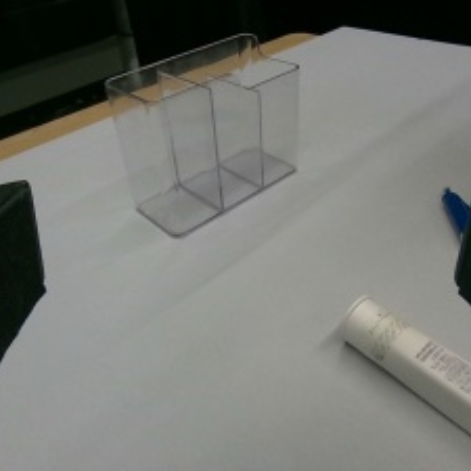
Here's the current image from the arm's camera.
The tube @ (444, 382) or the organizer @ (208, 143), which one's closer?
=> tube
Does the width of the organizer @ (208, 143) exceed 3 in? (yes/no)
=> yes
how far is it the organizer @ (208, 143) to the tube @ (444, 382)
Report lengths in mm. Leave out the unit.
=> 189
